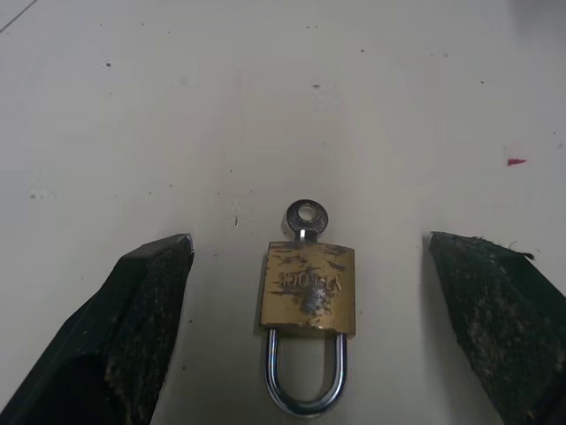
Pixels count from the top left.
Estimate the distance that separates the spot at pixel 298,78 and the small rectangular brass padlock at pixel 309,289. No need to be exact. Close to 9 cm.
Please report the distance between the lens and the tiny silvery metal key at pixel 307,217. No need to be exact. I'd say 10 cm.
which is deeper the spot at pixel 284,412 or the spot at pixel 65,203 I'd go with the spot at pixel 65,203.
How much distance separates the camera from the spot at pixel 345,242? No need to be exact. The spot at pixel 345,242 sits about 10 cm away.
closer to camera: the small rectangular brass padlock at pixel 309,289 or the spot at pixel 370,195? The small rectangular brass padlock at pixel 309,289 is in front.
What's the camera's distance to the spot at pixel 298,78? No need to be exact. It's about 13 cm away.
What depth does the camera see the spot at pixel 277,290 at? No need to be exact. 9 cm.
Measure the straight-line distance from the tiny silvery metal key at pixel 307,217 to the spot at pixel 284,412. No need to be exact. It comes to 5 cm.
